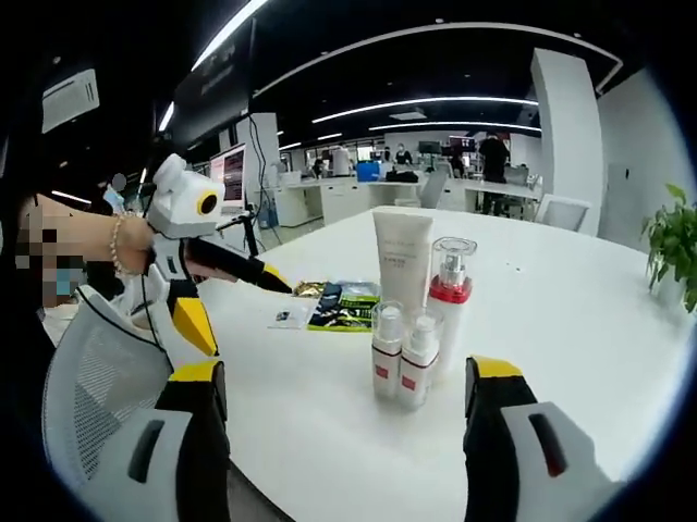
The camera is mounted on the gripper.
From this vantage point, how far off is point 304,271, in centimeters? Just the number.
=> 57.1
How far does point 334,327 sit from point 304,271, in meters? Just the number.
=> 0.245
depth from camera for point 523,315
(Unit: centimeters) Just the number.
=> 30.3
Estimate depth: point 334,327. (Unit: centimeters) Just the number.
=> 35.6
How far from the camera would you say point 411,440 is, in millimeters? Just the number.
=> 170
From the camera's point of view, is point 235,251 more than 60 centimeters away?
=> No.
